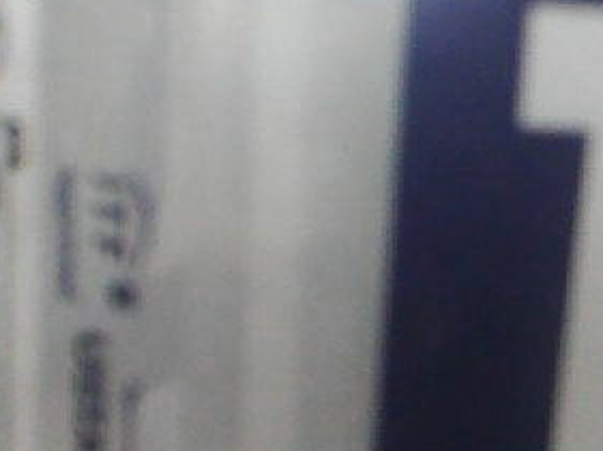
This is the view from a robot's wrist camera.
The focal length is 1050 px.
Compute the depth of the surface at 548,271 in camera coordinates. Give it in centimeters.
5.5

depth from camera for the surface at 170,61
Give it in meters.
0.055

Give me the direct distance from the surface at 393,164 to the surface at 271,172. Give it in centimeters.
0.6

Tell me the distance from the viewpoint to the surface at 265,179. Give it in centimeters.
5.5

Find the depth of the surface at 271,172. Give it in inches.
2.2

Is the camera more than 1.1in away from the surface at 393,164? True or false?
true

